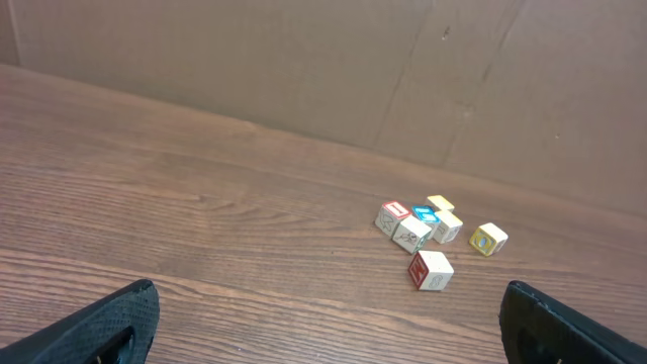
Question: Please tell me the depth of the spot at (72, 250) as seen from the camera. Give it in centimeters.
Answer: ~27.8 centimeters.

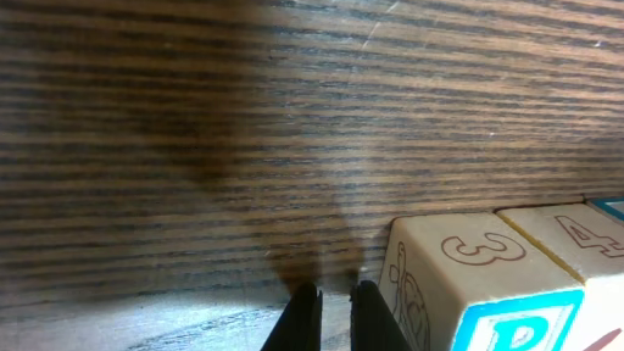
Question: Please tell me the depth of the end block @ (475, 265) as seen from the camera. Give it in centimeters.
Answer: ~8.0 centimeters.

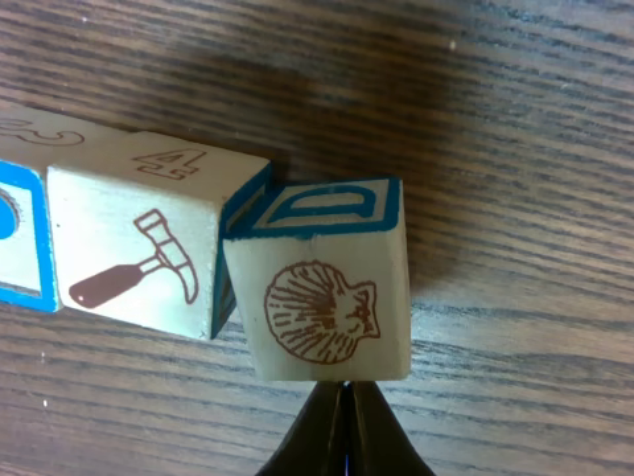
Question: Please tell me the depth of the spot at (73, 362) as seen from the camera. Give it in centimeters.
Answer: ~13.7 centimeters.

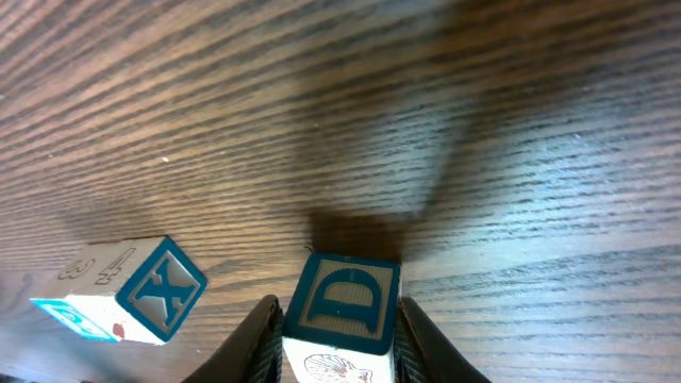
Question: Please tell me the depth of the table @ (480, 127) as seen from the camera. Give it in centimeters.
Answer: ~7.1 centimeters.

